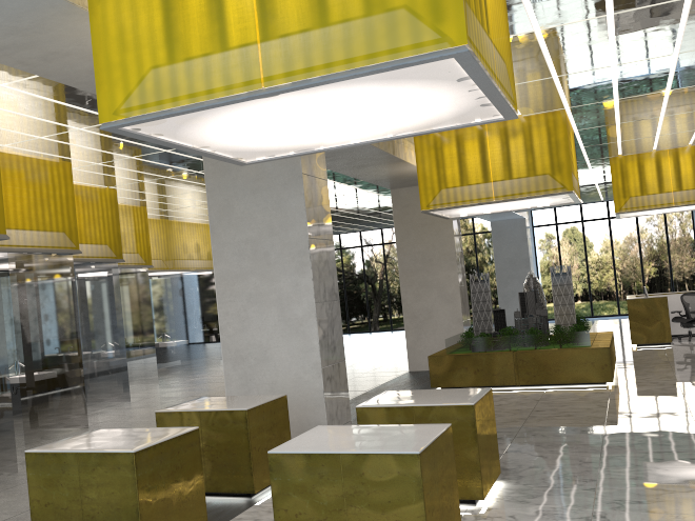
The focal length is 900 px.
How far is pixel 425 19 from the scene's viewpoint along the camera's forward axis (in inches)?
278

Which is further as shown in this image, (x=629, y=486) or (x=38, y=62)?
(x=629, y=486)

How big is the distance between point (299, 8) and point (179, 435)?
450 cm

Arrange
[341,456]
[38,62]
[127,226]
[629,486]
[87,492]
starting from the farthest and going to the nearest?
1. [127,226]
2. [629,486]
3. [38,62]
4. [87,492]
5. [341,456]

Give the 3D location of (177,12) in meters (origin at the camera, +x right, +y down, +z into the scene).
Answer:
(-1.40, -2.10, 7.58)

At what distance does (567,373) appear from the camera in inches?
842

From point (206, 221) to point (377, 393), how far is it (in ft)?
54.8

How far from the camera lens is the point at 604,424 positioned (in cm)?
1608

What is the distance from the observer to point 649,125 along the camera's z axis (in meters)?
25.3

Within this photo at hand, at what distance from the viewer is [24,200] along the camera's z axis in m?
17.2

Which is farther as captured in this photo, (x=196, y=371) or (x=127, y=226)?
(x=196, y=371)

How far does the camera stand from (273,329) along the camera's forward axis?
47.2 ft

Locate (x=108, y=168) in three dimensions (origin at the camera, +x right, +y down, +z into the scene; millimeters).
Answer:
(-5483, -2201, 20737)

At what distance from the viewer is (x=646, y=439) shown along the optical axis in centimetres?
1454

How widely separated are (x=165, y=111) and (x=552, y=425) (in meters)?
10.6

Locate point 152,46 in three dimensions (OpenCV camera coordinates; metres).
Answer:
(-1.63, -1.84, 7.64)

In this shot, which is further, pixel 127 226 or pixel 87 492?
pixel 127 226

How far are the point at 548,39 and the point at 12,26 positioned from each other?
344 inches

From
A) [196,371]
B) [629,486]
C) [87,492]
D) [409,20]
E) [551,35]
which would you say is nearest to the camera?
[409,20]

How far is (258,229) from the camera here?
14449 mm

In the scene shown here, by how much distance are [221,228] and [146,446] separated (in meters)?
6.46

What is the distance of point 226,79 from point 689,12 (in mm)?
8996

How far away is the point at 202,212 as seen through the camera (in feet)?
109
